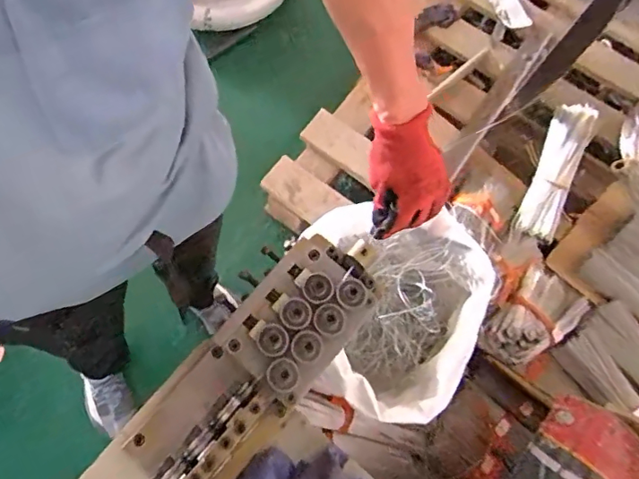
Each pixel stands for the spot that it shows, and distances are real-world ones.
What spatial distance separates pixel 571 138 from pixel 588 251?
9.87 inches

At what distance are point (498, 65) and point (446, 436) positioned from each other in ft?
2.913

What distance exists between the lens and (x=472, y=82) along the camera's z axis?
1326 mm

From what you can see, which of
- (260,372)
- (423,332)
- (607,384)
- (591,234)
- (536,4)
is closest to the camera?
(260,372)

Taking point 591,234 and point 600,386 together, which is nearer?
point 600,386

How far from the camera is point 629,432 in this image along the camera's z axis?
920 millimetres

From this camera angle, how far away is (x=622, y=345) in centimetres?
108.8

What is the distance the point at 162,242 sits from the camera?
43.7cm

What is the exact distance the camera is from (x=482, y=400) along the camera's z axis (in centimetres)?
115.8

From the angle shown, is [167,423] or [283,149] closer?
[167,423]

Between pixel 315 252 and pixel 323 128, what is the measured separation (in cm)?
70.4

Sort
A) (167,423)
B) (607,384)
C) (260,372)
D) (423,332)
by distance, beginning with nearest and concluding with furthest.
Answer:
1. (260,372)
2. (167,423)
3. (423,332)
4. (607,384)

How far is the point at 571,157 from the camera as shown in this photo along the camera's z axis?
1.188 meters

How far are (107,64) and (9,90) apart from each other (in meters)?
0.047

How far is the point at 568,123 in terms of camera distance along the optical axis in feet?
3.900

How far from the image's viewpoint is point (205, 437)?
19.13 inches

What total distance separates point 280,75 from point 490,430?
104.1 cm

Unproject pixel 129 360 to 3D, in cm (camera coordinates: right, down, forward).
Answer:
(-43.0, 27.2, 112.1)

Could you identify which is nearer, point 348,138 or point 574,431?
point 574,431

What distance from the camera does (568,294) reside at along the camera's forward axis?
113.0 centimetres

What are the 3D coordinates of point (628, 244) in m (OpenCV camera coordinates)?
(0.632, 0.009, 1.135)

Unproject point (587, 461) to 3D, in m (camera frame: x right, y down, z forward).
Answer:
(0.419, 0.351, 0.873)

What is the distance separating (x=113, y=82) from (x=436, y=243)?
2.441 ft
